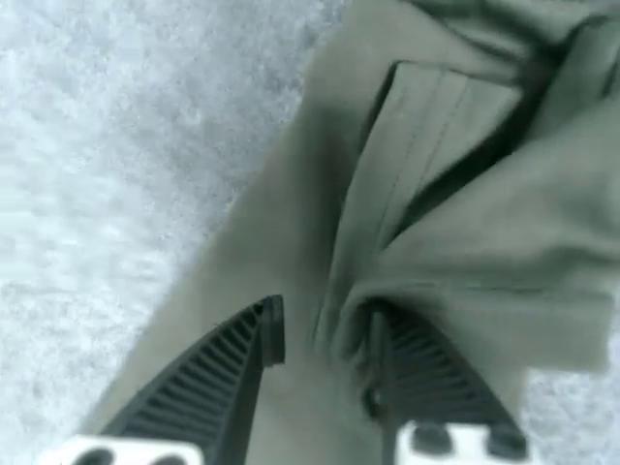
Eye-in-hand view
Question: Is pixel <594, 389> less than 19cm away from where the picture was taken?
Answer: Yes

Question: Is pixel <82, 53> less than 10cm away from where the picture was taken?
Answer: No

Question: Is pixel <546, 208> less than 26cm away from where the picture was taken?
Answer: Yes

